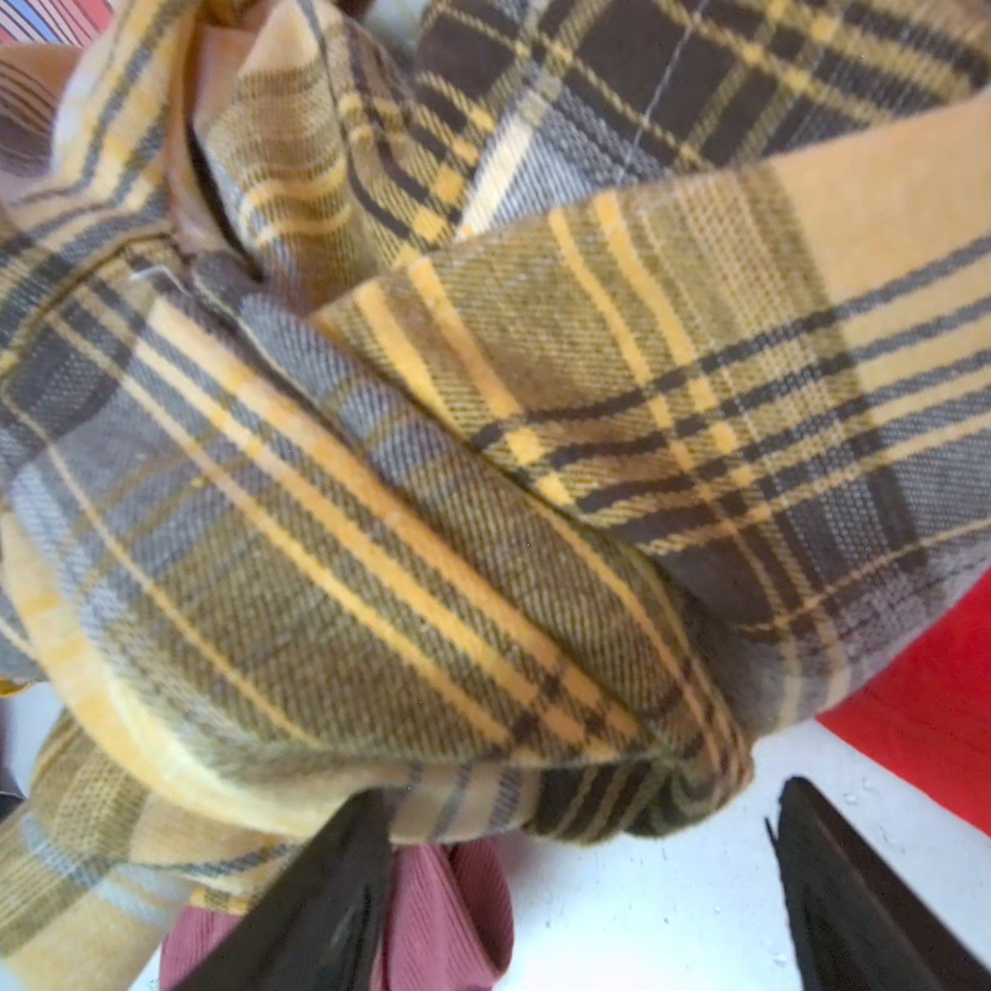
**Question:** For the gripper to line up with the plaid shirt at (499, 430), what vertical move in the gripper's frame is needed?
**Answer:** up: 5 centimetres

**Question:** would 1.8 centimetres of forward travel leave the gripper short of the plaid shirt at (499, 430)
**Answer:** yep

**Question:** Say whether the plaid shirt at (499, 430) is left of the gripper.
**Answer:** yep

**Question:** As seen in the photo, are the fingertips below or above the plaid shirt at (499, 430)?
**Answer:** below

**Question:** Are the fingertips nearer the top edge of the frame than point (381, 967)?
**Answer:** yep

